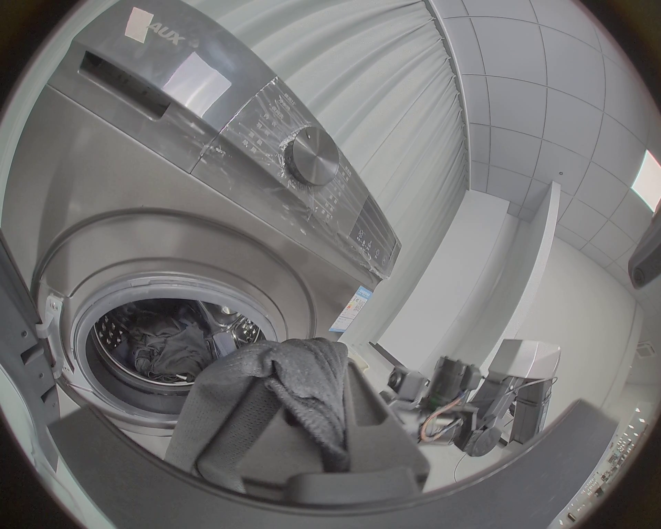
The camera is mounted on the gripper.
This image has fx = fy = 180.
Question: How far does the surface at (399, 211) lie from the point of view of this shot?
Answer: 1.27 metres.

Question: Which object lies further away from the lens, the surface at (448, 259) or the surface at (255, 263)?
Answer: The surface at (448, 259).

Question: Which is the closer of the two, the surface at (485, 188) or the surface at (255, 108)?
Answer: The surface at (255, 108).

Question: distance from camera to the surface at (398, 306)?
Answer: 2.25 metres.

